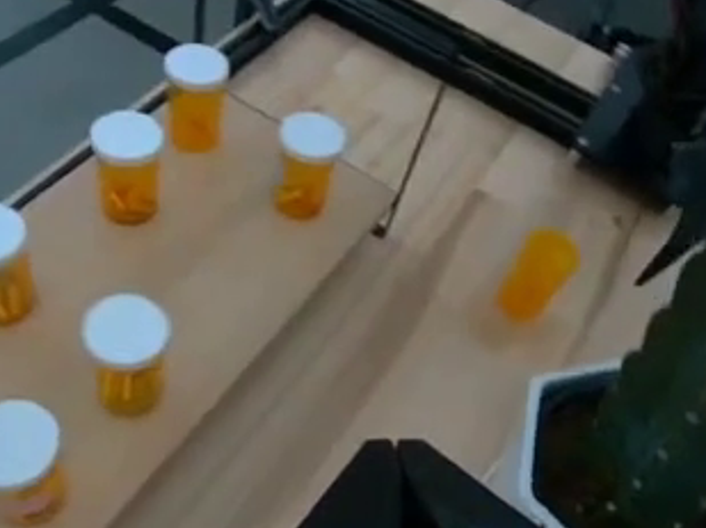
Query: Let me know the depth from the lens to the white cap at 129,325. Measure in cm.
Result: Around 39.5 centimeters.
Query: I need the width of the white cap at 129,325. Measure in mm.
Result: Around 45 millimeters.
